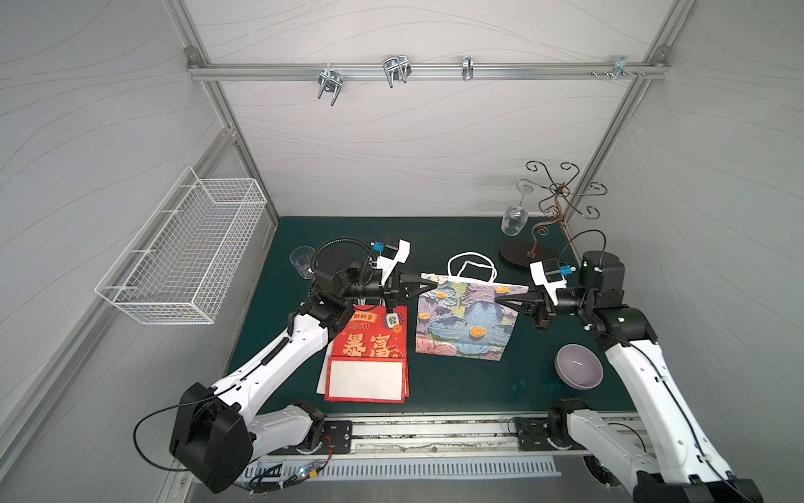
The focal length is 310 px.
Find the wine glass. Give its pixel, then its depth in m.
(514, 219), 0.966 m
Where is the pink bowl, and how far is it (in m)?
(577, 366), 0.846 m
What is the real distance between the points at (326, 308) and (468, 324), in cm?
30.7
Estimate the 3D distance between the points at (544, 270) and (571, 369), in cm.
47.0
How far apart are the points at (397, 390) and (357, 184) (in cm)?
73.2
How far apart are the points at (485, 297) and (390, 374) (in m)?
0.365
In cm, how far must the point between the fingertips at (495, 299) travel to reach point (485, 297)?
2.2
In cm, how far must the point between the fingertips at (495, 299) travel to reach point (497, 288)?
4.0
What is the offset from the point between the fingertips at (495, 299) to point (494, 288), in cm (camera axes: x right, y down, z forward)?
-1.1, -2.6, -3.0
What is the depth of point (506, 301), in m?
0.608
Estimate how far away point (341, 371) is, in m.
0.814
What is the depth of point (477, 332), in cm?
68.6
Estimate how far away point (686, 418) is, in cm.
41.6
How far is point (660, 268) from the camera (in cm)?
81.3
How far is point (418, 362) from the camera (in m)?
0.866
